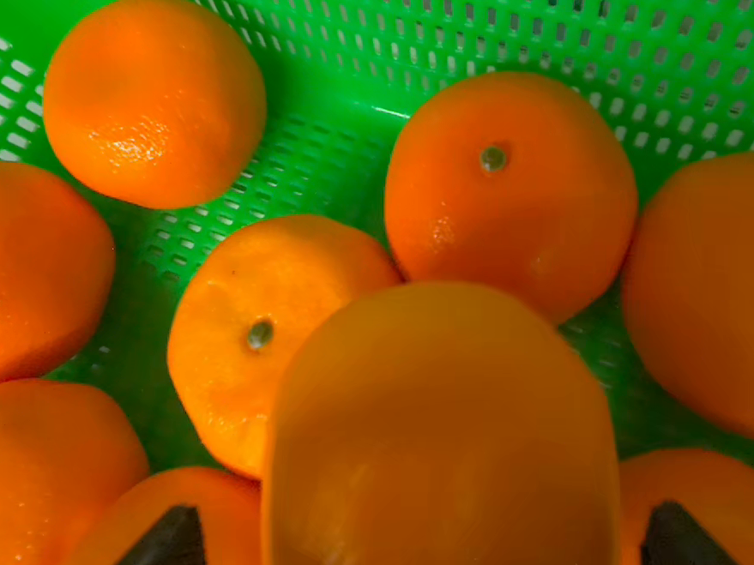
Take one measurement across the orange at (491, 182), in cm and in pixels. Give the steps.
Physical size: about 7.1 cm
Endpoints: (393, 152), (633, 226)
Size in pixels = sqrt((633 - 393)^2 + (226 - 152)^2) = 251 px
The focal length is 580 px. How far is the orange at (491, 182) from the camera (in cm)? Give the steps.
Depth = focal length * physical size / size in pixels = 580 * 7.1 / 251 = 16.4 cm
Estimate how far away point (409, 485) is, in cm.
9.2
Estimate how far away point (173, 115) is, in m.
0.189
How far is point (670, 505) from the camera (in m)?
0.090
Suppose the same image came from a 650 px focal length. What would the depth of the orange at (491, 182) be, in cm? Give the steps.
Depth = focal length * physical size / size in pixels = 650 * 7.1 / 251 = 18.4 cm
